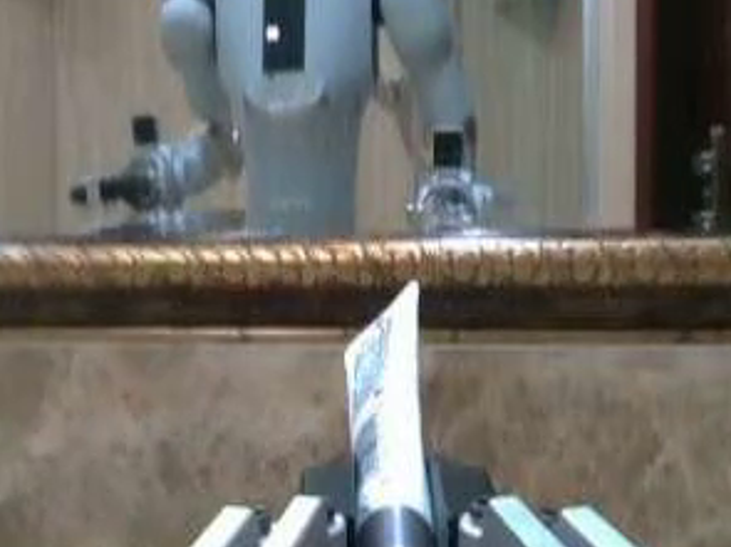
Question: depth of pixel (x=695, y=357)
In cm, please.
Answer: Depth: 54.4 cm.

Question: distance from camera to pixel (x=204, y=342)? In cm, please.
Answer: About 57.1 cm from the camera.

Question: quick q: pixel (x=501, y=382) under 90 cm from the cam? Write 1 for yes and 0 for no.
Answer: 1

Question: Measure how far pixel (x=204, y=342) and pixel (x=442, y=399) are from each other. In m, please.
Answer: Just about 0.169 m.

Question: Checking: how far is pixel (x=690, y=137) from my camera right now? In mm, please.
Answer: Pixel (x=690, y=137) sits about 1623 mm away.

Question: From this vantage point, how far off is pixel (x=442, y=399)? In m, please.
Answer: 0.556 m or so.

